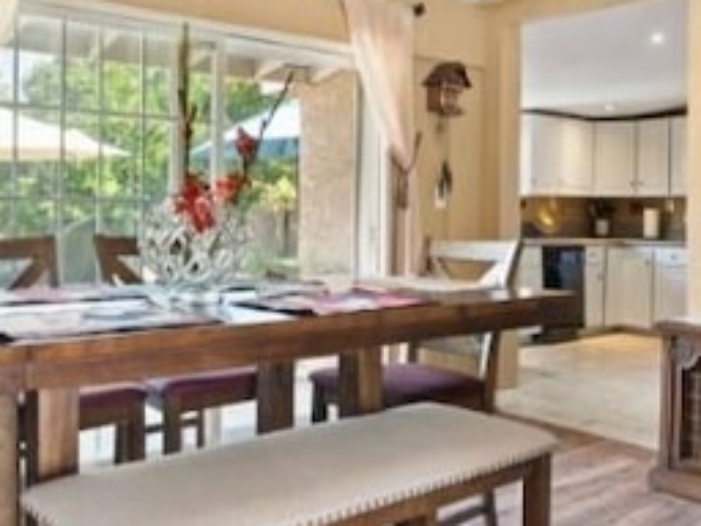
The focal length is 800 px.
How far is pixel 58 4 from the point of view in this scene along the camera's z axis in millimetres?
3187

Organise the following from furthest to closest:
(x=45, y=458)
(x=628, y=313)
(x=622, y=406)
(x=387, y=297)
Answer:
(x=628, y=313)
(x=622, y=406)
(x=387, y=297)
(x=45, y=458)

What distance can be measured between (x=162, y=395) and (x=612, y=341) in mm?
5685

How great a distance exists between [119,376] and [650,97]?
6.98 metres

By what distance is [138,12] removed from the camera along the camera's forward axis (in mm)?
3423

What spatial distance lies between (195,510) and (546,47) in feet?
16.4

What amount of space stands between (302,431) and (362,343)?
0.28m

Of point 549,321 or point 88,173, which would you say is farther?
point 88,173

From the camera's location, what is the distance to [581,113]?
833 centimetres

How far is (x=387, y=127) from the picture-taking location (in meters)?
4.38

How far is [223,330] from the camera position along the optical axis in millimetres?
1626

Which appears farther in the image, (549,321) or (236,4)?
(236,4)

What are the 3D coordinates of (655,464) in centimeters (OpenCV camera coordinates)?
(130, 87, 374)

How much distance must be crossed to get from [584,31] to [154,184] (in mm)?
3206

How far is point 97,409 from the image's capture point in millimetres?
2407

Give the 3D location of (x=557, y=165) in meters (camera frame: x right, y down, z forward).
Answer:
(1.98, -0.97, 8.12)

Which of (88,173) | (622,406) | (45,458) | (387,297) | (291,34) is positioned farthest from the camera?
(622,406)

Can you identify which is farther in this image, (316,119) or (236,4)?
(316,119)

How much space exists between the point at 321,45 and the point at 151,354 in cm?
295

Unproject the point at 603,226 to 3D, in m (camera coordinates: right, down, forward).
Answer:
(2.64, -0.42, 8.92)

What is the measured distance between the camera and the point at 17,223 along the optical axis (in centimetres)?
317

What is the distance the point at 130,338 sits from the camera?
1507 mm

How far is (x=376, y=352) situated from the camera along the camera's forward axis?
2.46 meters
